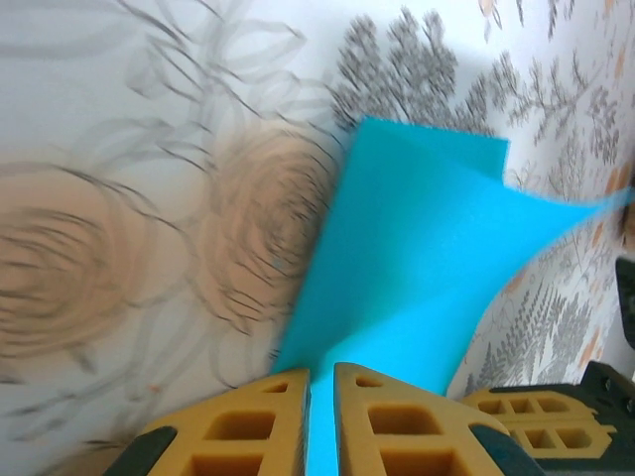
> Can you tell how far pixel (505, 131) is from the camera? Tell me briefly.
The estimated depth of pixel (505, 131) from the camera is 140 mm.
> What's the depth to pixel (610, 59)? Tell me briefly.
In this image, the depth of pixel (610, 59) is roughly 210 mm.
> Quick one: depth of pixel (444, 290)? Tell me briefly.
Pixel (444, 290) is at a depth of 128 mm.
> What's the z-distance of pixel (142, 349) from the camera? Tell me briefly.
The distance from the camera to pixel (142, 349) is 64 mm.
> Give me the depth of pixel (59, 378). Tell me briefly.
Pixel (59, 378) is at a depth of 56 mm.
